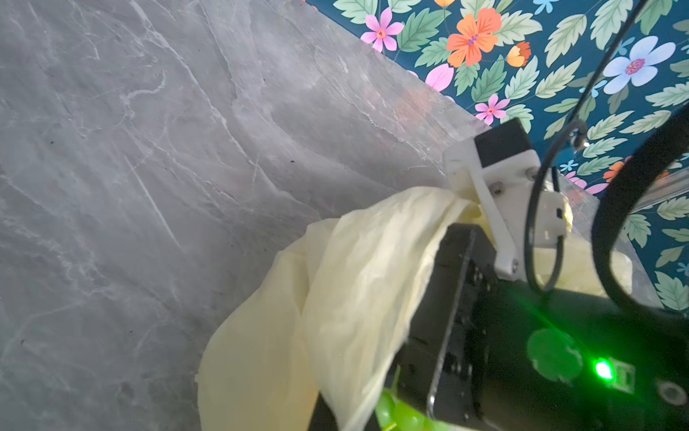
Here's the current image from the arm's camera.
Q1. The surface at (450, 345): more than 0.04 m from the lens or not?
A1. yep

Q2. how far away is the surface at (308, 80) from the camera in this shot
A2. roughly 0.302 m

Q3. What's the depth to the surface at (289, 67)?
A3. roughly 0.295 m

